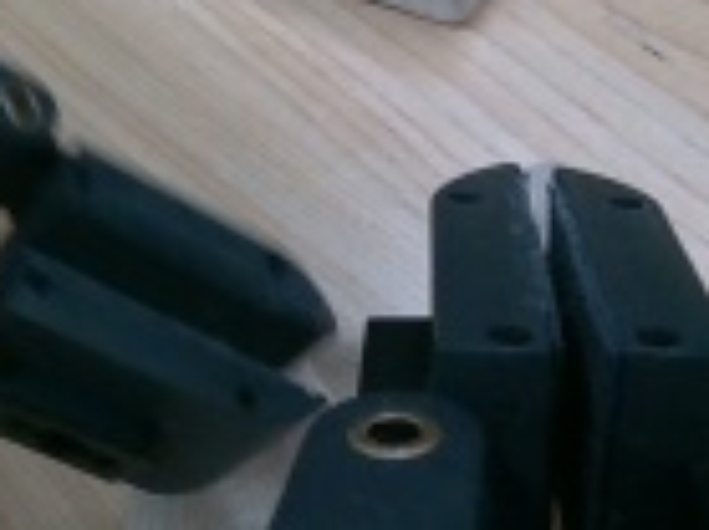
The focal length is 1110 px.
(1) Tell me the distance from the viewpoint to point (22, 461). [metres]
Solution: Around 0.169 metres.
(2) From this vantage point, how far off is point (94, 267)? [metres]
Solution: Around 0.133 metres.
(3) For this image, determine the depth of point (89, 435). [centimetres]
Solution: Around 13.0 centimetres.
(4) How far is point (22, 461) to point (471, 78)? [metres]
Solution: Around 0.105 metres.
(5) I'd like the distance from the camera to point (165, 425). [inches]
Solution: Around 5.2 inches.
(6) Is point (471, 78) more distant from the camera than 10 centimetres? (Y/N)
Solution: Y.
